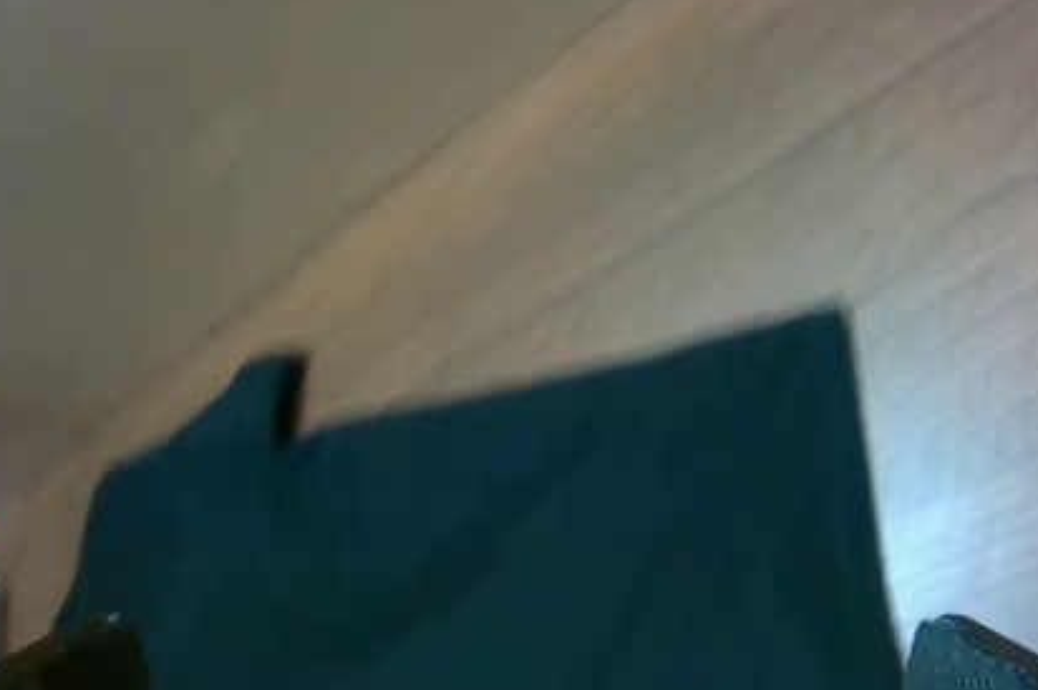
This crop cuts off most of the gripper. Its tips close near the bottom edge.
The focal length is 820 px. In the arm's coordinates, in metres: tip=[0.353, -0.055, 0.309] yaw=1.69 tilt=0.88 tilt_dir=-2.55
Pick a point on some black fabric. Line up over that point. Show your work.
Black fabric: pixel (512, 600)
Where the gripper would land: (882, 643)
Gap right in the image ≈ -0.190 m
Gap up in the image ≈ 0.023 m
Image right, in the arm's axes = (cos(yaw), sin(yaw)) = (cos(1.69), sin(1.69)) = (-0.119, 0.993)
Image up, in the arm's axes = (-sin(yaw), cos(yaw)) = (-0.993, -0.119)
Move = gap right × image right + gap up × image up = -0.190 × (-0.119, 0.993) + 0.023 × (-0.993, -0.119) = (0.000, -0.191) m
Goal = tip + move = (0.353, -0.055) + (0.000, -0.191) = (0.353, -0.246) m
Distance to move = √(0.000² + (-0.191)²) = 0.191 m
Lined up to begin with (within 0.02 m)? 0.191 ≥ 0.02, so no
